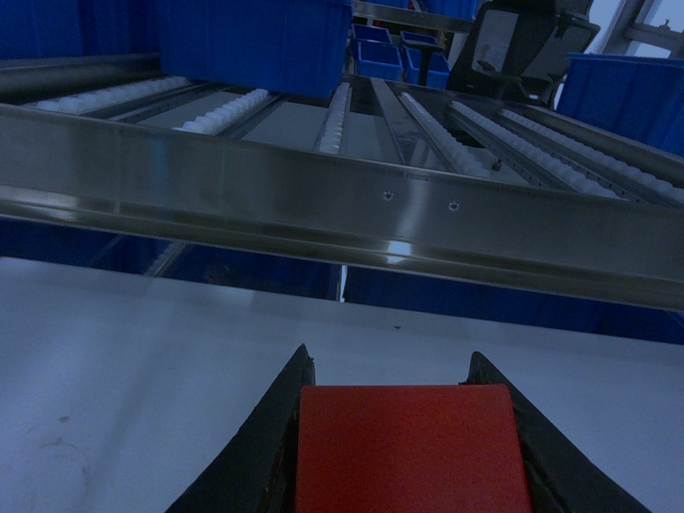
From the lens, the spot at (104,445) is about 31.5 cm away.
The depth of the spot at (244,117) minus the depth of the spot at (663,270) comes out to 21.6 cm.
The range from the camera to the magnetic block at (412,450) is 6.4 cm.
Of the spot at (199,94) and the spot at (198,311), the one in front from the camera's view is the spot at (198,311).
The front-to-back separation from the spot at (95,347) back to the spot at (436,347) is 6.4 cm.
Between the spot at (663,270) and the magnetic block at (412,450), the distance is 44.1 cm.
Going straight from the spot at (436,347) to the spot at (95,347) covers 32.6 cm.
